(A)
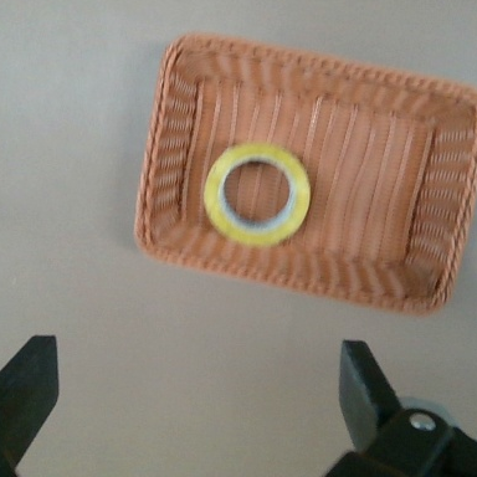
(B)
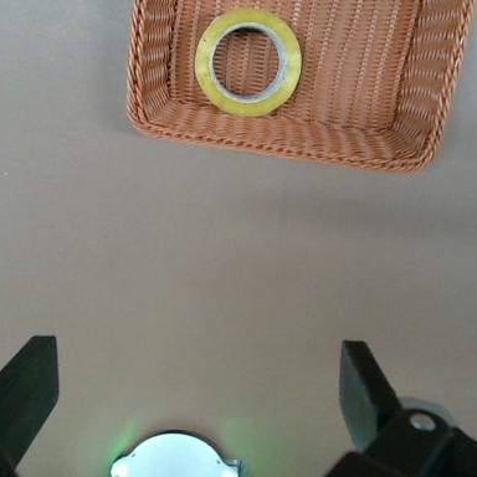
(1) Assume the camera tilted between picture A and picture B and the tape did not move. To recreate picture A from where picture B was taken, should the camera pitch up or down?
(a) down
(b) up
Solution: (b) up
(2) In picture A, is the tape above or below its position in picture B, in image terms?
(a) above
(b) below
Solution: (b) below
